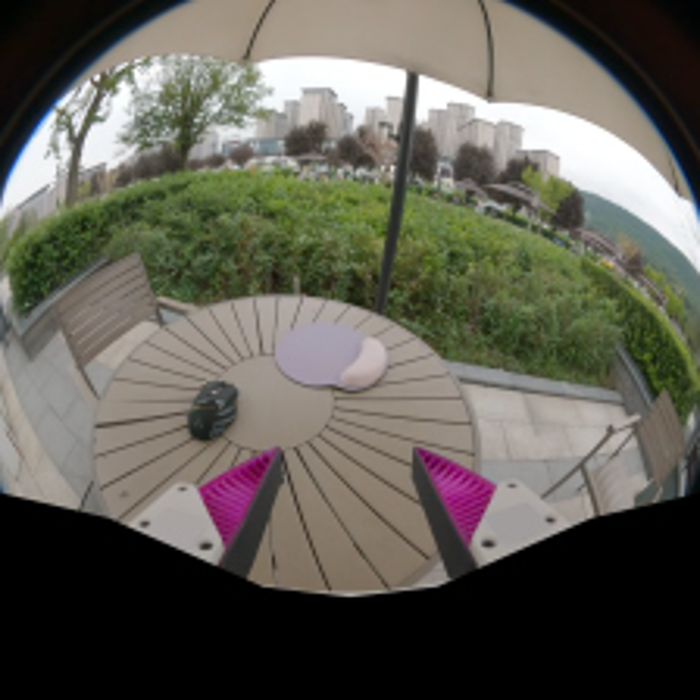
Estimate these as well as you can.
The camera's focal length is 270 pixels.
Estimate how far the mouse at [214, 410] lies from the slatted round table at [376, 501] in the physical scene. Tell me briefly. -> About 11.7 inches apart.
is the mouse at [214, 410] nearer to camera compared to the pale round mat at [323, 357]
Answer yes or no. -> Yes
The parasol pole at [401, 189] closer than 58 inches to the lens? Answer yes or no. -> Yes
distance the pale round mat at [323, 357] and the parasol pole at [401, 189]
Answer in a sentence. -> They're about 28.9 inches apart.
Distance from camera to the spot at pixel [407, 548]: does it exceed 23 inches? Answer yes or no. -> No
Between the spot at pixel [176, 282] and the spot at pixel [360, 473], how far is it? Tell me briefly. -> 98.3 inches
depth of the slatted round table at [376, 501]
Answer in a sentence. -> It's about 14.1 inches away.
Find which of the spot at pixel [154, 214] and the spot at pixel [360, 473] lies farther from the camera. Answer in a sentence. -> The spot at pixel [154, 214] is the farther one.
